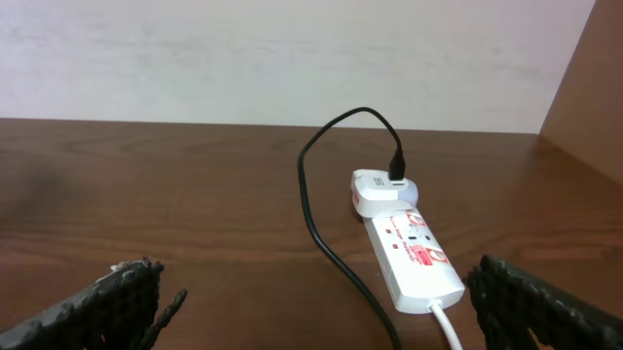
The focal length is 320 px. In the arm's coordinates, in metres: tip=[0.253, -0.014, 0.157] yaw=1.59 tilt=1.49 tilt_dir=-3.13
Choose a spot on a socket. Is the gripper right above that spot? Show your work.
Socket: at (414, 257)
Going straight down, the gripper lands: below the image
Gap right in the image ≈ 0.107 m
Gap up in the image ≈ 0.160 m
Image right, in the arm's axes = (cos(yaw), sin(yaw)) = (cos(1.59), sin(1.59)) = (-0.019, 1.000)
Image up, in the arm's axes = (-sin(yaw), cos(yaw)) = (-1.000, -0.019)
Move = gap right · image right + gap up · image up = 0.107 · (-0.019, 1.000) + 0.160 · (-1.000, -0.019) = (-0.162, 0.104) m
Goal = tip + move = (0.253, -0.014) + (-0.162, 0.104) = (0.091, 0.090) m
Distance to move = √((-0.162)² + 0.104²) = 0.193 m
Lined up (within 0.02 m)? 0.193 ≥ 0.02, so no
